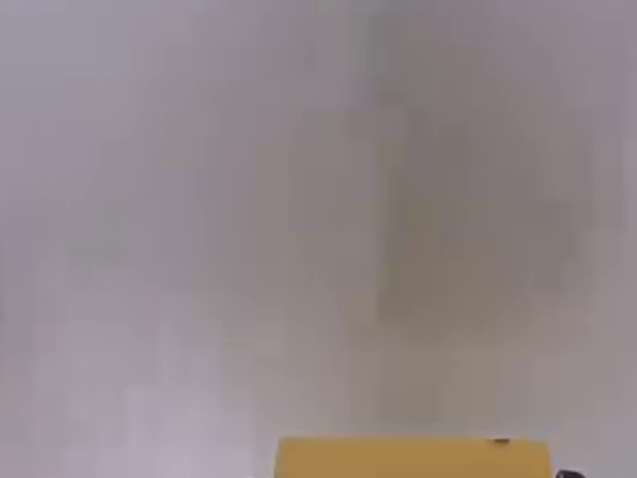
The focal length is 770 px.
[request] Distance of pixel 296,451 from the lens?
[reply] I'd estimate 9.1 cm.
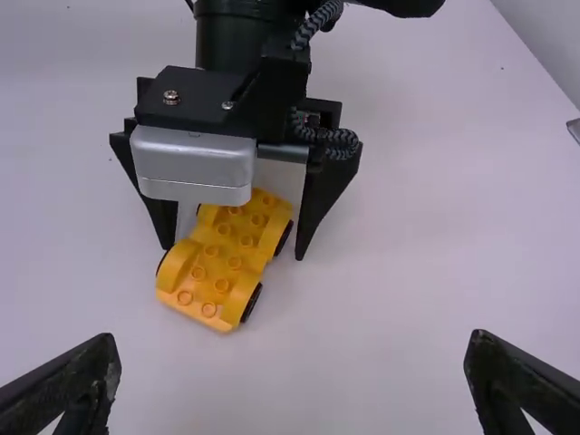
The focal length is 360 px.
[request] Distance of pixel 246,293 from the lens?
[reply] I'd estimate 20.4 cm.
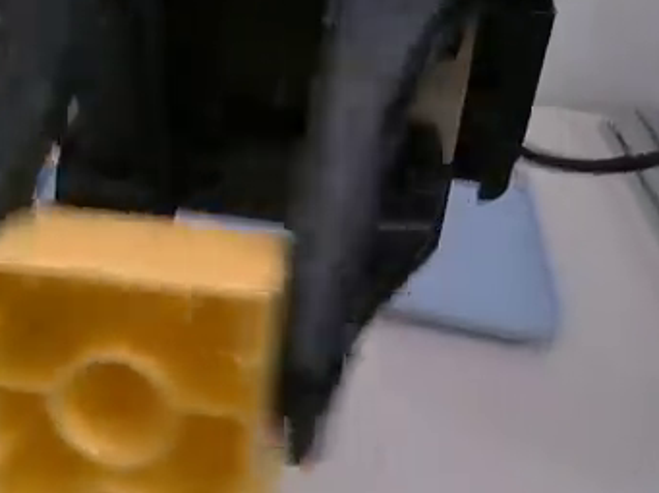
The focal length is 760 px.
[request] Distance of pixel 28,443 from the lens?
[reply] I'd estimate 7.7 cm.
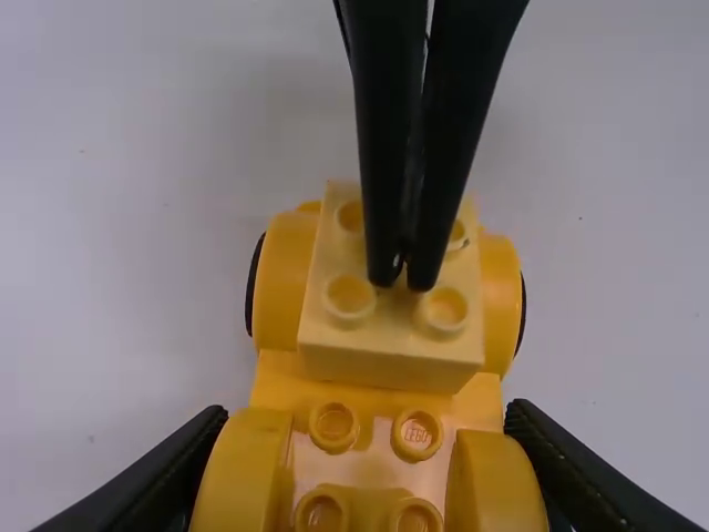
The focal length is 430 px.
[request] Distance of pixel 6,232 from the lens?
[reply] I'd estimate 12.0 cm.
